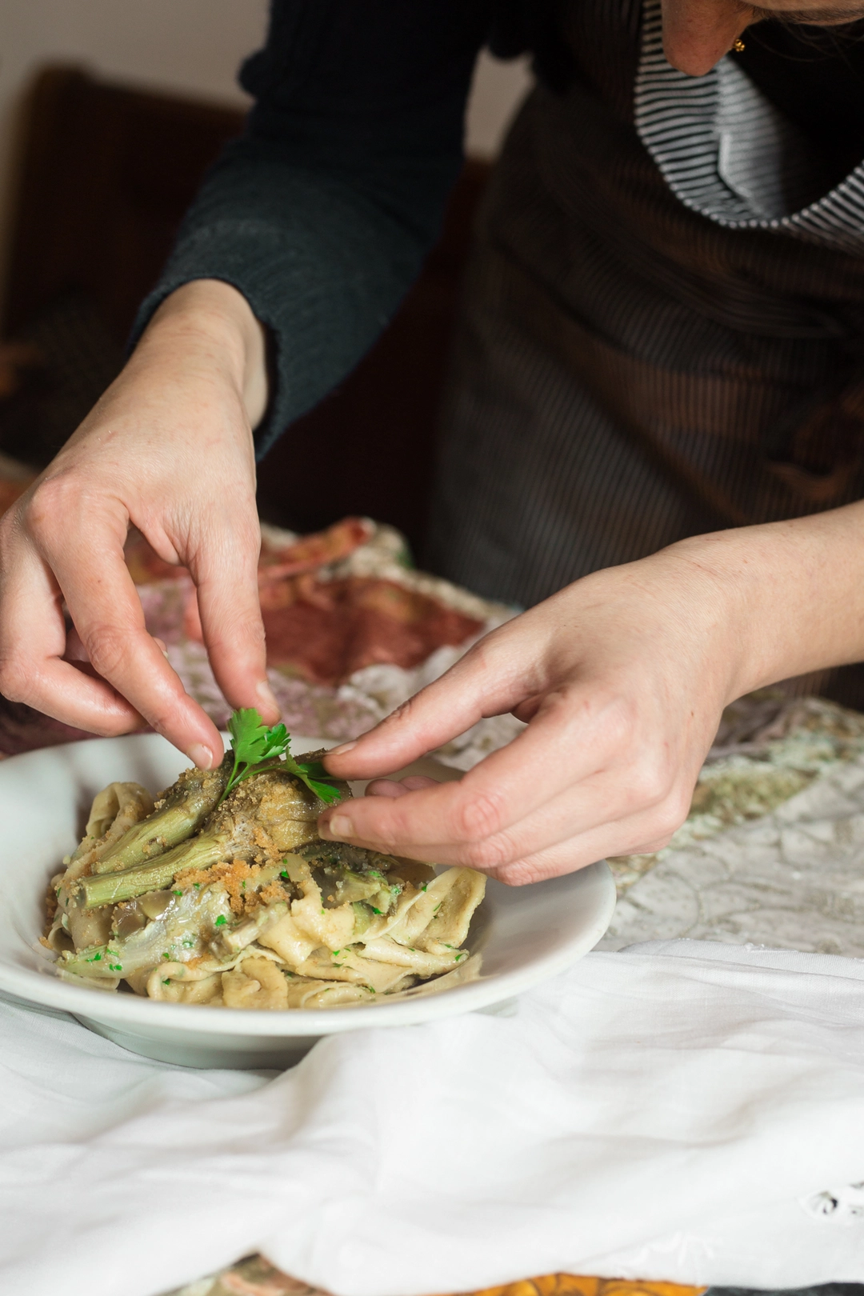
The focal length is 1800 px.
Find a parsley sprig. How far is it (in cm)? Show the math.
Pixel: (271, 756)
Opposite edges: (228, 730), (341, 796)
Size in the image = √((341 - 228)² + (796 - 730)²) = 131 px
Actual size ≈ 4.5 cm
Distance = focal length × actual size / size in the image = 1800 × 4.5 / 131 = 61.8 cm
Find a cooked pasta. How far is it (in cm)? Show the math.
Pixel: (250, 901)
Opposite edges: (56, 878), (468, 928)
Size in the image = √((468 - 56)² + (928 - 878)²) = 415 px
Actual size ≈ 13.9 cm
Distance = focal length × actual size / size in the image = 1800 × 13.9 / 415 = 60.3 cm
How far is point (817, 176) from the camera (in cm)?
84.7
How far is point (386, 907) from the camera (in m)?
0.606
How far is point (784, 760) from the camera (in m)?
0.806
